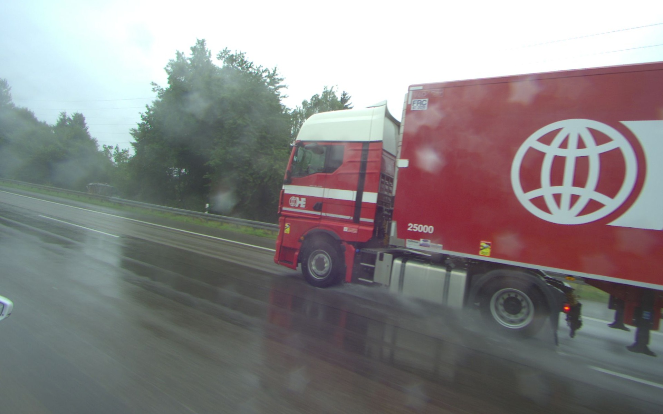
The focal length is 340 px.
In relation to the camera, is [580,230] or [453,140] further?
[453,140]

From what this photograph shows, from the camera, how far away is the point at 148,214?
76.1 ft

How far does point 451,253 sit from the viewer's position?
18.7ft

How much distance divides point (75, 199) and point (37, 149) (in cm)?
2794

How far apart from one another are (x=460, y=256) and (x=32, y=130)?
67138mm

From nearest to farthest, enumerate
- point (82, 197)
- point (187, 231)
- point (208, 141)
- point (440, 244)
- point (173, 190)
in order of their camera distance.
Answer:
point (440, 244) < point (187, 231) < point (82, 197) < point (208, 141) < point (173, 190)

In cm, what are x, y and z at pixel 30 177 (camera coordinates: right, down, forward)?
(-4129, -502, 4644)

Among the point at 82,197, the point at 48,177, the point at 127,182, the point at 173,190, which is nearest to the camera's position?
the point at 82,197

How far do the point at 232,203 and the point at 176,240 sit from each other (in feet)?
66.1

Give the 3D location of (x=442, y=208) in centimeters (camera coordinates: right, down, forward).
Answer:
(189, -14, 588)

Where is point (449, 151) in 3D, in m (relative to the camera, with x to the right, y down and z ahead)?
(2.00, -1.07, 5.84)

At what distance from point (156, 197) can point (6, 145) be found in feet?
95.9

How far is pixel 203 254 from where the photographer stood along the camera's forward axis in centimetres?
949

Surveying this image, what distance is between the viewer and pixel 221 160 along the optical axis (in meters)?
27.9

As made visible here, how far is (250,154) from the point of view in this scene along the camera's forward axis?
89.0 feet

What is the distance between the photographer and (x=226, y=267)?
25.6 ft

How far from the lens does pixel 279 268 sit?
29.2ft

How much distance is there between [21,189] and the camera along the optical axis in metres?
34.3

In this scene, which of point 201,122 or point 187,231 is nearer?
point 187,231

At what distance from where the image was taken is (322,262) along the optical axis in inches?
286

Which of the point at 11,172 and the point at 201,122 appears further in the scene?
the point at 11,172

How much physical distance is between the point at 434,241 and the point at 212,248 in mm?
7444

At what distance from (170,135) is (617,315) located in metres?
33.7
